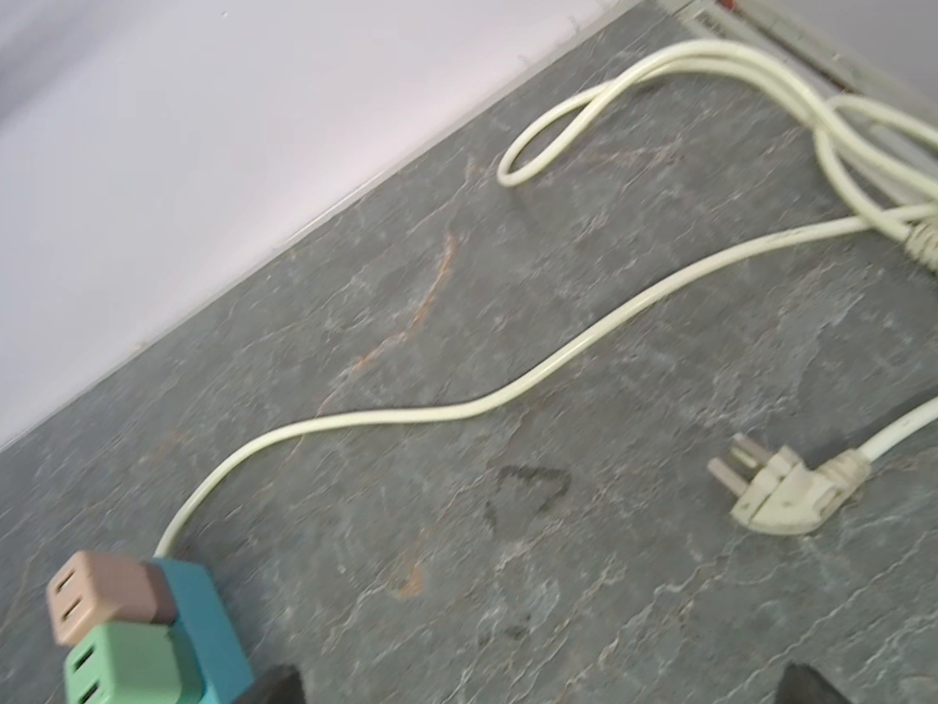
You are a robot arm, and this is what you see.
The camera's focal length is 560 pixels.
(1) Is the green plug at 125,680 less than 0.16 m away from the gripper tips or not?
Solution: Nope
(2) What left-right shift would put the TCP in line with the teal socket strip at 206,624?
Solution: 0.176 m left
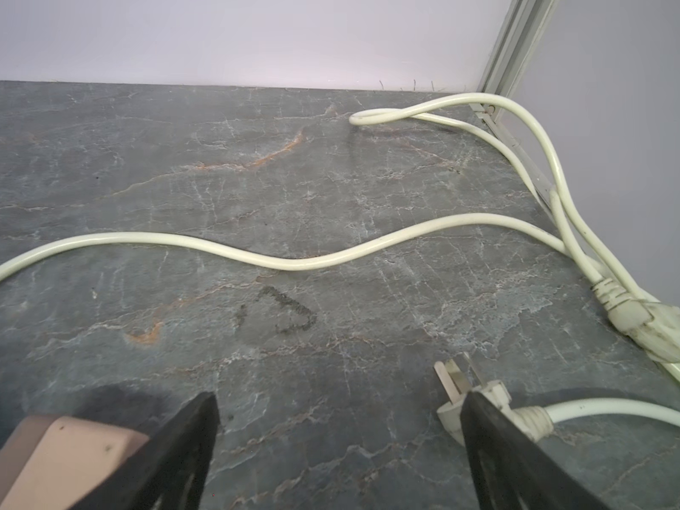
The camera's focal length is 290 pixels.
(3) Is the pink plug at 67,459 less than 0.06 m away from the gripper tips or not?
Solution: Nope
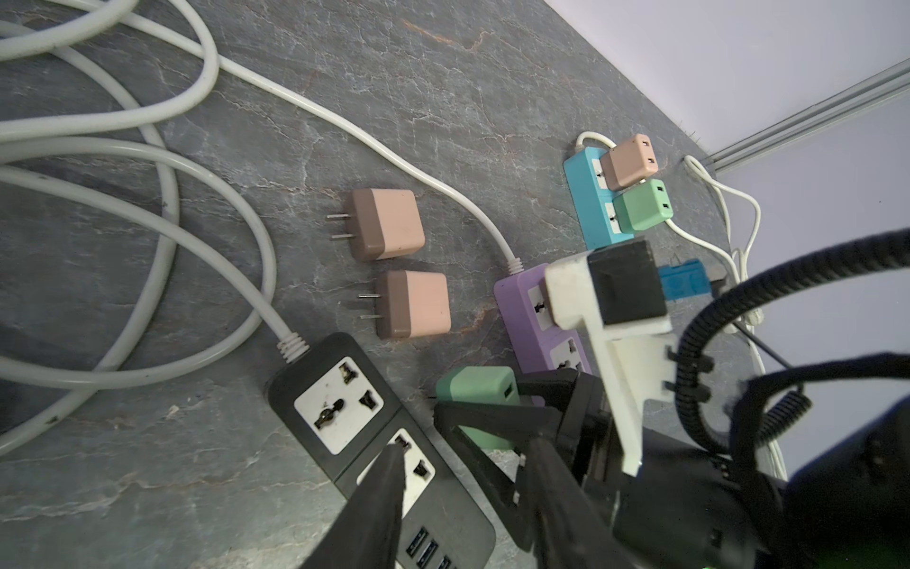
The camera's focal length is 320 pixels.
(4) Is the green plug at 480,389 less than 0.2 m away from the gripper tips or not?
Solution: Yep
